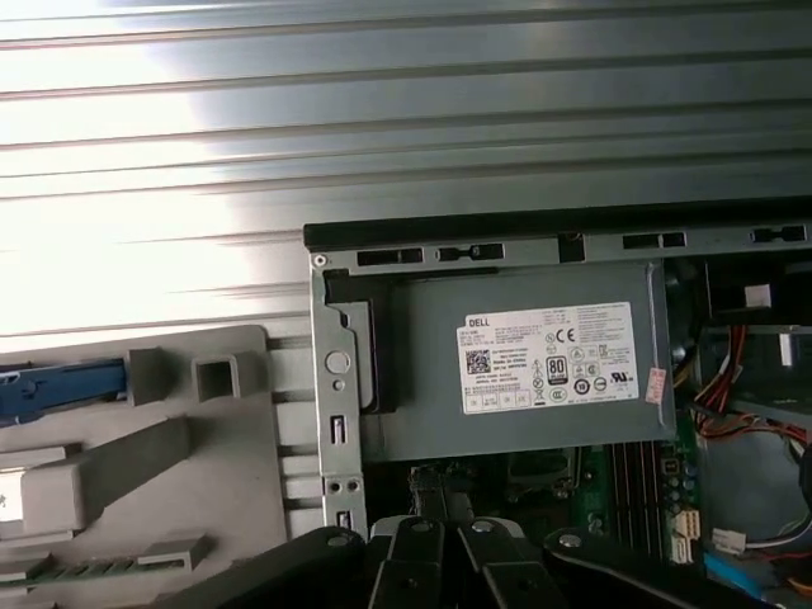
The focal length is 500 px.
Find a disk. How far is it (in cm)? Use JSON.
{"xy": [57, 386], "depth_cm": 26.2}
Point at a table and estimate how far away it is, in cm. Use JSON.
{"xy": [379, 126], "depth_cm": 37.8}
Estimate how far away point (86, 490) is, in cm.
22.8
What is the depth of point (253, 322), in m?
0.371
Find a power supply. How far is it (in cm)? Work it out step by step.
Pixel: (533, 368)
Edge pixels: (391, 369), (667, 348)
Apparent span = sqrt((667 - 391)^2 + (369 - 348)^2) = 277 px
Actual span ≈ 12.1 cm
Depth = focal length * actual span / apparent span = 500 * 12.1 / 277 = 21.8 cm
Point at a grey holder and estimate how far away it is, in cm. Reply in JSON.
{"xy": [166, 443], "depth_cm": 32.7}
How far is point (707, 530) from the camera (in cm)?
36.6
